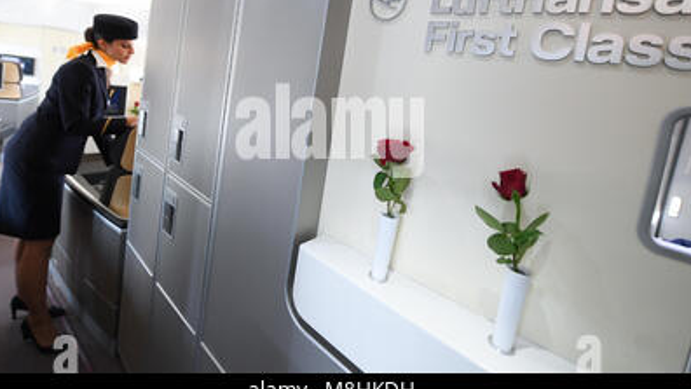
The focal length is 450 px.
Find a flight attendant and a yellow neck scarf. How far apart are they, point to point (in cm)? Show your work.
Flight attendant: pixel (54, 161), depth: about 218.6 cm
Yellow neck scarf: pixel (88, 47), depth: about 220.1 cm
Gap in the image plane: about 57.5 cm
Depth gap = 220.1 - 218.6 = 1.5 cm
Total distance = sqrt(gap in the image plane^2 + depth gap^2) = sqrt(57.5^2 + 1.5^2) = 57.5 cm
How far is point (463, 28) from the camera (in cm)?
118.0
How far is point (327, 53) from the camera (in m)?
1.35
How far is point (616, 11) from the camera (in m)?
0.98
